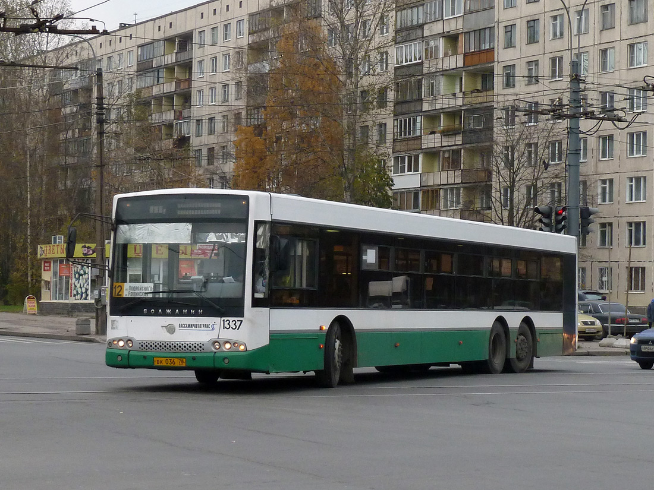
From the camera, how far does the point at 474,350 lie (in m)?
20.8

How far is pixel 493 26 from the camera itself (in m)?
72.2

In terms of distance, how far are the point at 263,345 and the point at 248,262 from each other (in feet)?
3.68

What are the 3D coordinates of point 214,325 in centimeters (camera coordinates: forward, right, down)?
(1521, -149, 107)

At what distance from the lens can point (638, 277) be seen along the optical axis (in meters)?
65.3

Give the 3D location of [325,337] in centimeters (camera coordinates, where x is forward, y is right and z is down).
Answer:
(1662, -2, 134)

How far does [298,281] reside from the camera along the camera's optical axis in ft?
53.3

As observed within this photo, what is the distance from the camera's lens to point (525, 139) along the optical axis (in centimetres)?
6056

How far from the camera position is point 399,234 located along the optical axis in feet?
61.2

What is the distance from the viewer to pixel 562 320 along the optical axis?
23.8 meters

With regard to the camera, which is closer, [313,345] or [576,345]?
[313,345]

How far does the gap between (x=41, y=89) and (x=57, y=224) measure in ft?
31.3

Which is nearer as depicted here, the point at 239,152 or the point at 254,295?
the point at 254,295

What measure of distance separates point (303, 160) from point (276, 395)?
121ft

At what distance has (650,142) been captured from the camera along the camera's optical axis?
2537 inches

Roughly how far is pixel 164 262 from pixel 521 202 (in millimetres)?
53137

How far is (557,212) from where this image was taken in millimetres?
29734

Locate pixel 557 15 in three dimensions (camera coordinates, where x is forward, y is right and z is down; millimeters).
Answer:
(68562, 13768, -13714)

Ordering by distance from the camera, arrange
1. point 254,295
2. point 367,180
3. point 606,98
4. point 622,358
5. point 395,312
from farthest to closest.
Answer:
point 606,98, point 367,180, point 622,358, point 395,312, point 254,295

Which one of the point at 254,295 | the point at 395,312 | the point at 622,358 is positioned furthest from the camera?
the point at 622,358

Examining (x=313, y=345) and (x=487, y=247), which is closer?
(x=313, y=345)

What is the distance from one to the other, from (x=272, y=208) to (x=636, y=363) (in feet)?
49.4

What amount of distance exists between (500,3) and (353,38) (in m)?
26.5
